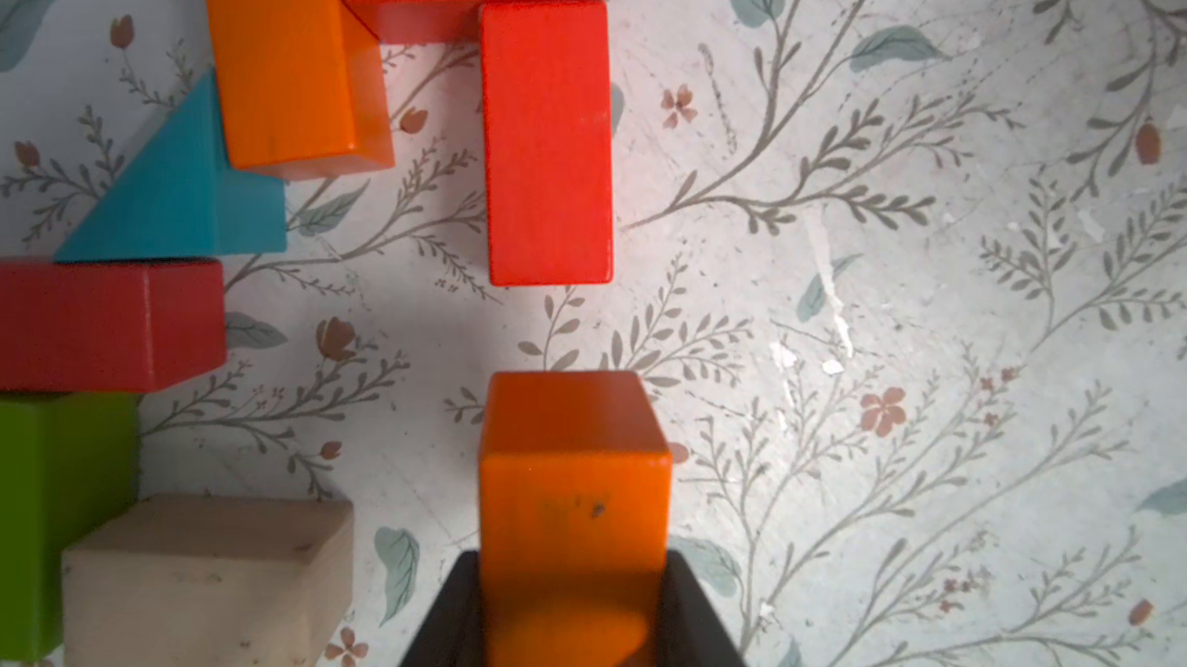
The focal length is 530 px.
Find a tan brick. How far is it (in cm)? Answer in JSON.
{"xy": [204, 582], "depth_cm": 12.6}
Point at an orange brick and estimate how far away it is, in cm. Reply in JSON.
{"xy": [275, 15], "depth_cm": 11.7}
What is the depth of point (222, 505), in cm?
14.9
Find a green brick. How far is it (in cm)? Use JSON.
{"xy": [1, 516], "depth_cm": 12.3}
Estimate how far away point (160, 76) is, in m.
0.145
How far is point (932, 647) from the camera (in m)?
0.159
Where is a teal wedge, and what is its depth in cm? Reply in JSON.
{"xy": [173, 199], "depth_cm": 11.9}
